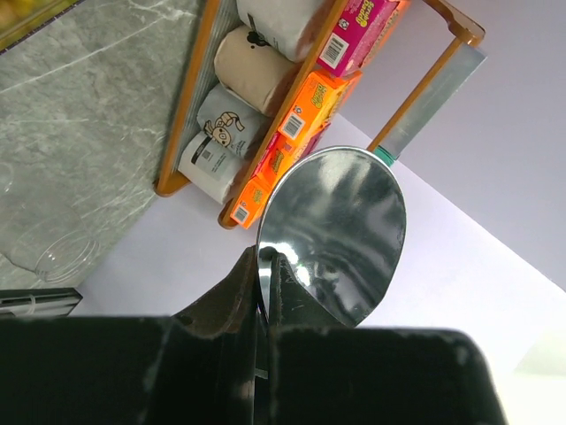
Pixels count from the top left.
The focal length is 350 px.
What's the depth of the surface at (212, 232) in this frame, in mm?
795mm or so.
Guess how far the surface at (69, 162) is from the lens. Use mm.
The camera is 440mm from the surface at (69, 162).
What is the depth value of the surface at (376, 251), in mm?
The surface at (376, 251) sits about 159mm away.
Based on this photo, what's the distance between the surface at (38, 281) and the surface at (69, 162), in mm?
I'd say 256mm.
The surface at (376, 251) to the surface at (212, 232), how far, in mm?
Best guess: 668mm.
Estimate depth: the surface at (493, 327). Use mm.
About 792mm from the camera.
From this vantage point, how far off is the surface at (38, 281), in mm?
About 569mm.
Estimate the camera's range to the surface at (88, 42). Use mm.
Estimated at 345mm.
